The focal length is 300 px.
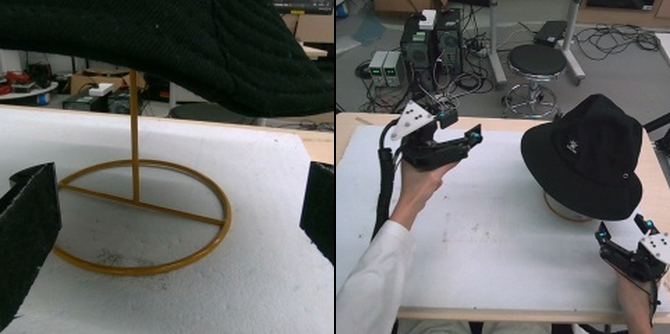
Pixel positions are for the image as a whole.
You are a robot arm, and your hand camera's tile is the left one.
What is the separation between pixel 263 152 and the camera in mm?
373

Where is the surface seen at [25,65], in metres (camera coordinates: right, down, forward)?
(-1.525, -1.090, 3.162)

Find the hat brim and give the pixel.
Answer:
(132,35)

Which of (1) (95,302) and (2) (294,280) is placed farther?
(2) (294,280)

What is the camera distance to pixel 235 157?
1.171ft

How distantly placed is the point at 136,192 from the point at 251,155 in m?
0.171

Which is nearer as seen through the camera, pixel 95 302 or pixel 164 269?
pixel 95 302

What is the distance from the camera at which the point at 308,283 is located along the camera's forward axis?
193 mm

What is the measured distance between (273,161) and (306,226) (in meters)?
0.251

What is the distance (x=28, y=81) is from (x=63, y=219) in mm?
2975

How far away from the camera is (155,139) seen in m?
0.400

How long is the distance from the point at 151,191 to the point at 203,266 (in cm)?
10.0

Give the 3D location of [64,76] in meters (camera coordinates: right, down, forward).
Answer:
(-1.114, -0.992, 3.221)

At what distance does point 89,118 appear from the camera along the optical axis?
1.532 feet

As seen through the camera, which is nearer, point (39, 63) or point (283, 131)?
point (283, 131)

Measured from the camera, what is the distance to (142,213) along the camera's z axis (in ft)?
0.819

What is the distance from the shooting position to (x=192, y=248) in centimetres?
21.5

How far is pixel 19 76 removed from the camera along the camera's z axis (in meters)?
2.739
